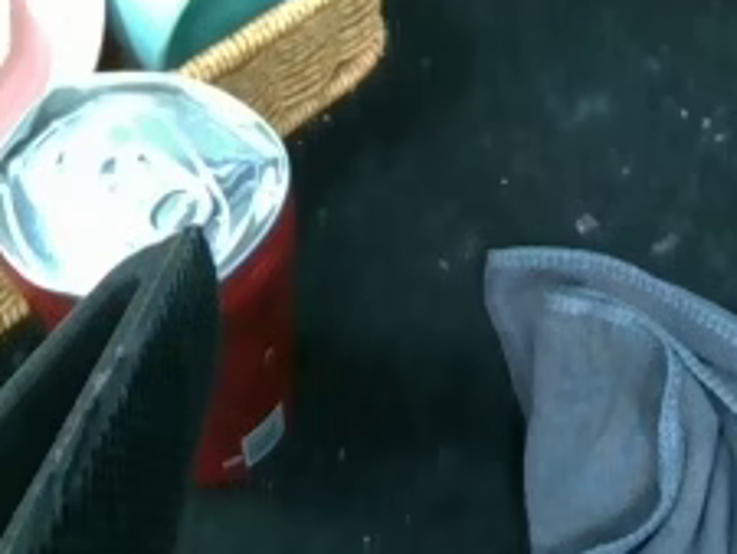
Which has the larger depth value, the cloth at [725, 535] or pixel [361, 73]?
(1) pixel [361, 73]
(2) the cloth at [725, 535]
1
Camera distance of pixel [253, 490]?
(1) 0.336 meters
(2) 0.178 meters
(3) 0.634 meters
1
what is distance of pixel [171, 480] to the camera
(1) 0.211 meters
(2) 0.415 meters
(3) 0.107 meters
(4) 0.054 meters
3
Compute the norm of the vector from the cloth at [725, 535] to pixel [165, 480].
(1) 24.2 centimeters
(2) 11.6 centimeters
1
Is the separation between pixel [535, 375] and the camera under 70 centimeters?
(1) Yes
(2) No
1
